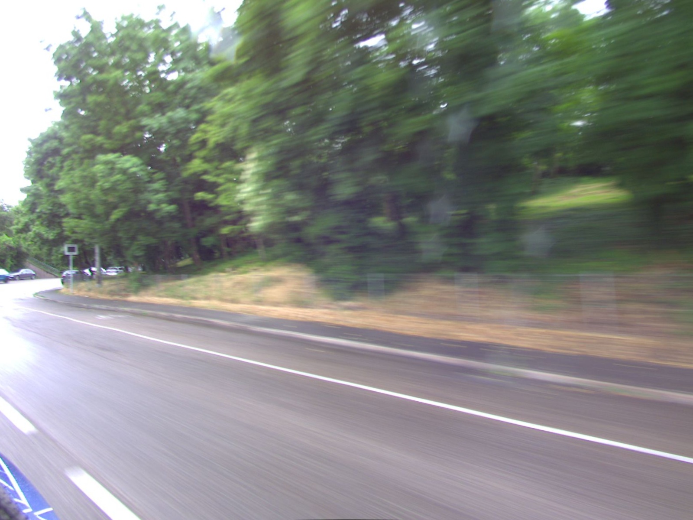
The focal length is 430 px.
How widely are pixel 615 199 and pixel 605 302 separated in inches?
469

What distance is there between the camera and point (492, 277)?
33.4ft

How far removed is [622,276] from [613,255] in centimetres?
137

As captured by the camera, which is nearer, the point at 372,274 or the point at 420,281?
the point at 420,281

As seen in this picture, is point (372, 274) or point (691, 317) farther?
point (372, 274)

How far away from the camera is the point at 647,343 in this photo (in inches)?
267

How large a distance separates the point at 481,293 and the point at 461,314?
3.42 ft

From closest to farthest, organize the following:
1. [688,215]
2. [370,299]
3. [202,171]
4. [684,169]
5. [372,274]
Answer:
[684,169] → [688,215] → [370,299] → [372,274] → [202,171]

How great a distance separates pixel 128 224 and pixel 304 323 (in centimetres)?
1255

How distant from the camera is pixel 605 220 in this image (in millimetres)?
12199

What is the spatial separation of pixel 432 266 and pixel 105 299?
20238mm

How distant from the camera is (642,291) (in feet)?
25.5

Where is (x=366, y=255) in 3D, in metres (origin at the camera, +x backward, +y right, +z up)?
(-11.12, 0.52, 0.12)

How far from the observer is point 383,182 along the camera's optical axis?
1022 cm

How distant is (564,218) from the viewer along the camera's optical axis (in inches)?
528

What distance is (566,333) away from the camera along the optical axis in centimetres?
773

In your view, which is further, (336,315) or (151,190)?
(151,190)

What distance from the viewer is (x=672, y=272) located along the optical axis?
7957 millimetres

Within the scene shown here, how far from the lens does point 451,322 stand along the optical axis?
935 centimetres

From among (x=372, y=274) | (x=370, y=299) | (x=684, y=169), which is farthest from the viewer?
(x=372, y=274)

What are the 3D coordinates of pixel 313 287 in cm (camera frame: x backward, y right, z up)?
(-1398, -107, -88)

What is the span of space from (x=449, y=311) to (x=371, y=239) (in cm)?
259

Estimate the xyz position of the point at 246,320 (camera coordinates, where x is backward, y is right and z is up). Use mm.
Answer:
(-12786, -2946, -1728)
